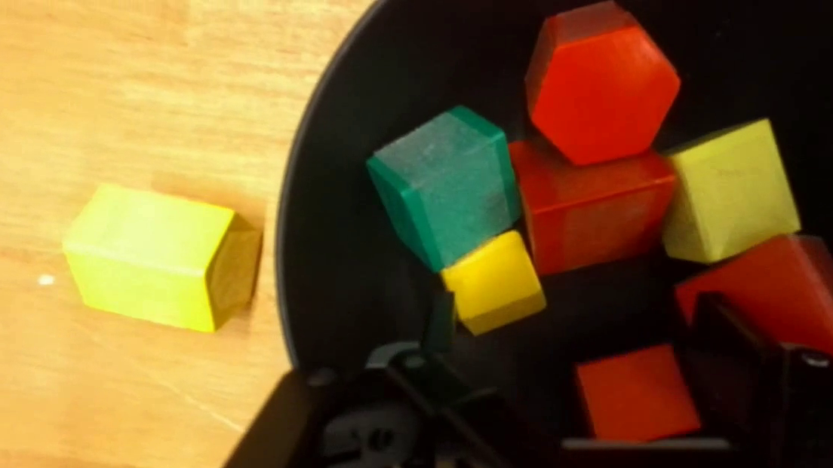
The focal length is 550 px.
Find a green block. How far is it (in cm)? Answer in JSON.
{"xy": [450, 188], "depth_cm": 15.0}
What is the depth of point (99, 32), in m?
0.185
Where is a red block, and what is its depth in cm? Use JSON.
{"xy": [791, 294], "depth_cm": 14.7}
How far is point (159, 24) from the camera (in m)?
0.184
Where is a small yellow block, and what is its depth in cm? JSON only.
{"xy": [496, 282], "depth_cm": 17.3}
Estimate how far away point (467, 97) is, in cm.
16.8
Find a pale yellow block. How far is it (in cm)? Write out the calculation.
Pixel: (730, 192)
Endpoints: (703, 140), (738, 253)
Apparent size = sqrt((738 - 703)^2 + (253 - 140)^2) = 118 px
Actual size ≈ 3.3 cm
Distance from the camera = focal length * actual size / apparent size = 550 * 3.3 / 118 = 15.4 cm
